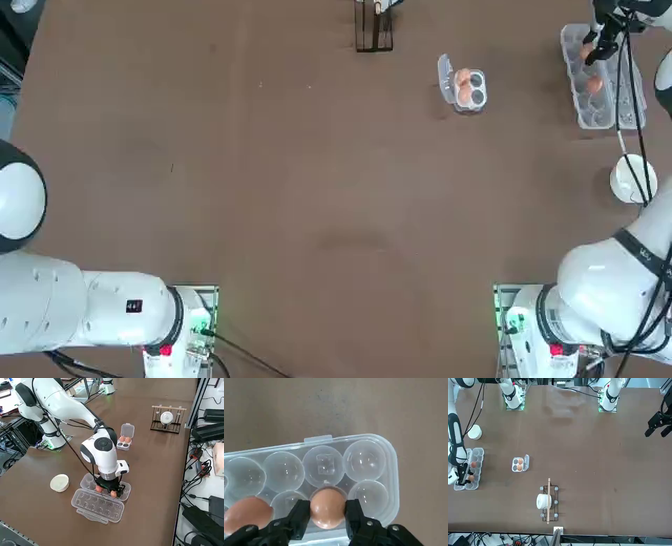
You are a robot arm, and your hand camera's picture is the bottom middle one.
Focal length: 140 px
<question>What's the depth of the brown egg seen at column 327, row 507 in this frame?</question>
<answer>4.8 in</answer>
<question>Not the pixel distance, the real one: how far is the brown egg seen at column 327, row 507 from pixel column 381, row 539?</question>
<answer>2.1 in</answer>
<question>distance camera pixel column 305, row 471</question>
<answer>6.4 in</answer>
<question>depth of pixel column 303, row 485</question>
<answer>6.5 in</answer>
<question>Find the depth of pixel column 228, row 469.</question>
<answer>6.3 in</answer>
